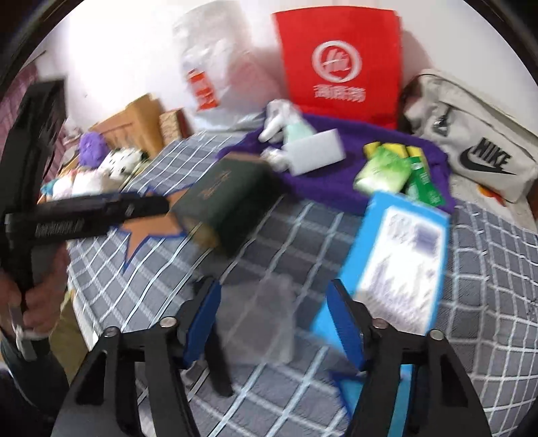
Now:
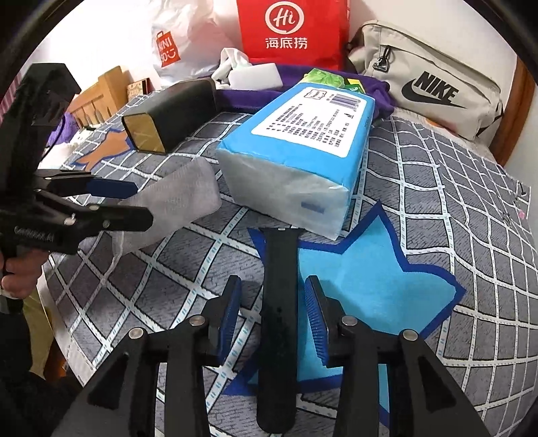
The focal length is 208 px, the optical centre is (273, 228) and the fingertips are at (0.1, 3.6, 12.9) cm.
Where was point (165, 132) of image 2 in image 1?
[225, 234]
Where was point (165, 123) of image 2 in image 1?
[225, 228]
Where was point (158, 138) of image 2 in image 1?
[218, 241]
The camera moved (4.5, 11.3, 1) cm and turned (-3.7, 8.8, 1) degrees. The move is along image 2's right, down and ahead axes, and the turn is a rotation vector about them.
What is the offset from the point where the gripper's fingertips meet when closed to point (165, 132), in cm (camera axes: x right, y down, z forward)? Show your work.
Same point in image 1: (225, 234)
Lens distortion: too large to triangulate
Estimated depth ≈ 20.2 cm
Right of the camera ≈ -12.8 cm
Down from the camera ≈ -11.4 cm
From the fingertips = (right, down, depth) − fingertips = (-12.8, -11.4, 20.2) − (0.1, 3.6, 12.9) = (-12.9, -15.0, 7.3) cm
Between the fingers? no
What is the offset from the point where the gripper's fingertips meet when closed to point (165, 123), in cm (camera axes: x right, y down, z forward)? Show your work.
Same point in image 1: (225, 228)
Lens distortion: too large to triangulate
Estimated depth ≈ 19.5 cm
Right of the camera ≈ -12.6 cm
Down from the camera ≈ -12.3 cm
From the fingertips = (right, down, depth) − fingertips = (-12.6, -12.3, 19.5) − (0.1, 3.6, 12.9) = (-12.7, -15.9, 6.6) cm
Between the fingers? no
